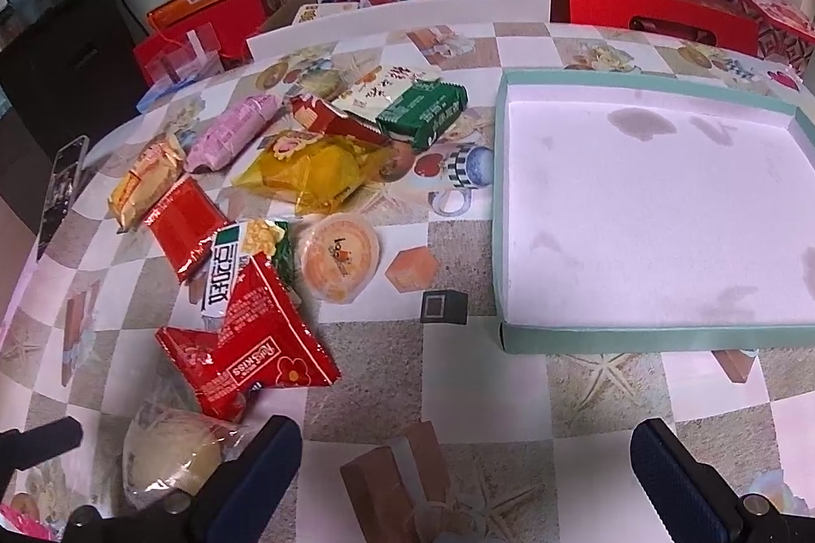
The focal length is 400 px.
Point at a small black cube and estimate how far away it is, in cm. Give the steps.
Location: (443, 306)
Edge pixels: (421, 306), (468, 307)
Span in pixels = √((468 − 421)² + (307 − 306)²) = 47 px
True span ≈ 2.5 cm
Depth = focal length × true span ÷ span in pixels = 400 × 2.5 ÷ 47 = 21.3 cm
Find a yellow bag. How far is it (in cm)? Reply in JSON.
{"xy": [313, 170], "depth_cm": 21.6}
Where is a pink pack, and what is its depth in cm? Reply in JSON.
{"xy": [230, 132], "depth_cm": 27.8}
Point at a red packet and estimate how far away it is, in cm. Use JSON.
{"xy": [249, 345], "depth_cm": 16.5}
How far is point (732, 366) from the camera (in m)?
0.175
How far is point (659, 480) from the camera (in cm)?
8.6
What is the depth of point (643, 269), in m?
0.208
